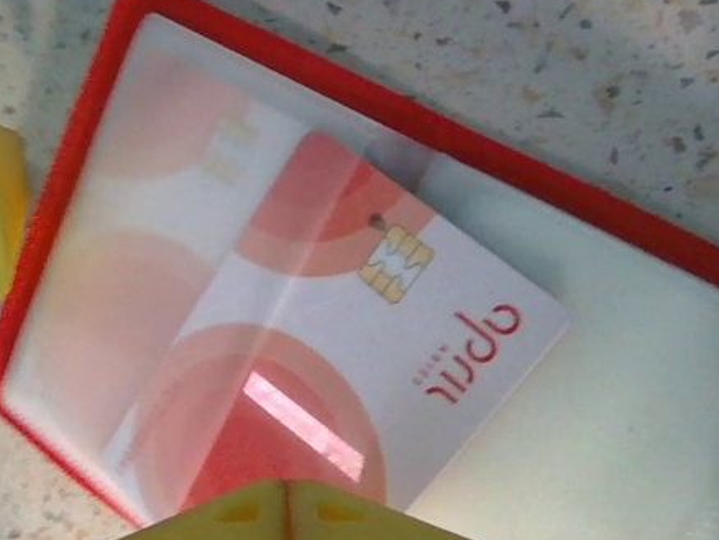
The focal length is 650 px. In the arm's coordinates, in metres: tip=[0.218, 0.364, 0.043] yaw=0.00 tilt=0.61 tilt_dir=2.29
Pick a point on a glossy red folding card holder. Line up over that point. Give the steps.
Glossy red folding card holder: pixel (243, 38)
Where the gripper would land: (344, 465)
Offset right in the image ≈ -0.021 m
Offset up in the image ≈ 0.081 m
Image right, in the arm's axes = (cos(yaw), sin(yaw)) = (cos(0.00), sin(0.00)) = (1.000, 0.000)
Image up, in the arm's axes = (-sin(yaw), cos(yaw)) = (0.000, 1.000)
Move = offset right × image right + offset up × image up = -0.021 × (1.000, 0.000) + 0.081 × (0.000, 1.000) = (-0.021, 0.081) m
Goal = tip + move = (0.218, 0.364) + (-0.021, 0.081) = (0.197, 0.445) m
Distance to move = √((-0.021)² + 0.081²) = 0.084 m
Lined up to begin with (within 0.02 m)? 0.084 ≥ 0.02, so no
